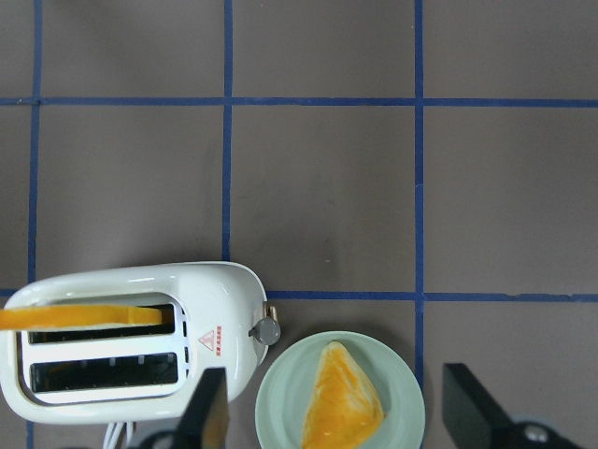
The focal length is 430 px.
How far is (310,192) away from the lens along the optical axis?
538 mm

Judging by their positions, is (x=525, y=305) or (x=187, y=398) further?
(x=525, y=305)

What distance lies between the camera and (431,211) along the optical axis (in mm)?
535

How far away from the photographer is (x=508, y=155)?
21.02 inches

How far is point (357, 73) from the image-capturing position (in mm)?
539

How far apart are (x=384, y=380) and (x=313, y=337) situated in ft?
0.348

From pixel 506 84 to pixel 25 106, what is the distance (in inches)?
23.85

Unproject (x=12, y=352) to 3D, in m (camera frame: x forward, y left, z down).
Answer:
(0.374, 0.254, 0.114)

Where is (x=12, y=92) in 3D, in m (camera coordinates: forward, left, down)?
(0.546, 0.372, -0.165)

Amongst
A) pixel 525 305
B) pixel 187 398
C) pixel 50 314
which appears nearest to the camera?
pixel 50 314

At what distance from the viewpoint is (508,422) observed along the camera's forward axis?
11.3cm

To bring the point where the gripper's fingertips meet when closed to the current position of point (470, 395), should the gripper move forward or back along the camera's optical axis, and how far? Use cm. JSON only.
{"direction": "back", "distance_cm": 3.3}

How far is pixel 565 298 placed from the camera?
53.0 cm

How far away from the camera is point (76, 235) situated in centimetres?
54.2

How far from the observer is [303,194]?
1.767 feet

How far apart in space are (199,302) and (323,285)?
20.0cm

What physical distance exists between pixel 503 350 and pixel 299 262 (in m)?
0.273

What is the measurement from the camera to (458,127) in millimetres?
535

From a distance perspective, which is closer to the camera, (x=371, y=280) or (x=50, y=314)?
(x=50, y=314)

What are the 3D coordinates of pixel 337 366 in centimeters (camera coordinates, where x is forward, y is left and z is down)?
(49.6, -3.8, 16.6)

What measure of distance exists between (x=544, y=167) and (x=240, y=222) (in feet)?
1.254

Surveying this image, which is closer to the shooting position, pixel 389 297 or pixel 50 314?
pixel 50 314

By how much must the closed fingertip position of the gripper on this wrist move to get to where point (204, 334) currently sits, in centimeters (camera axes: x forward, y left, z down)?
(21.1, 9.7, 3.7)

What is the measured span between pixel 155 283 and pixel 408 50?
40.7 centimetres

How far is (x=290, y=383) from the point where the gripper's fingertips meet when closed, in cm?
39.7

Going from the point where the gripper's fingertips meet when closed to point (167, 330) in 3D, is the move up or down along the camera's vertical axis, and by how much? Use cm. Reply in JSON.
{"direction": "down", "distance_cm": 3.9}

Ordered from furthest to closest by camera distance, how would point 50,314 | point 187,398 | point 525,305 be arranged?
point 525,305 → point 187,398 → point 50,314
